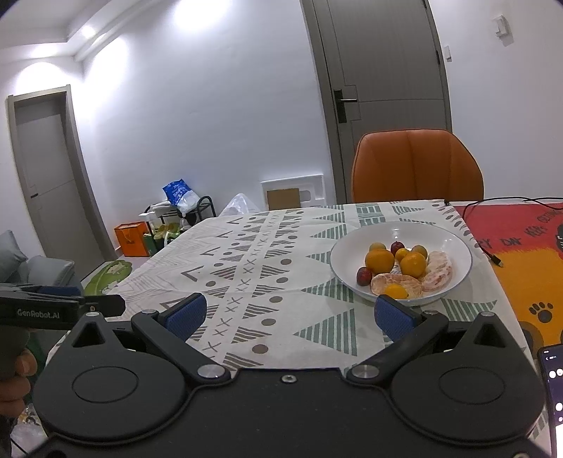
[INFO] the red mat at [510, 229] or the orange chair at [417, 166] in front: The red mat.
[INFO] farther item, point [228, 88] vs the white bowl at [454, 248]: Point [228, 88].
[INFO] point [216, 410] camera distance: 0.04 m.
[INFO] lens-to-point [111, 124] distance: 2.00 m.
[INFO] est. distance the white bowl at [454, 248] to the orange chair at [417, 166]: 0.58 m.
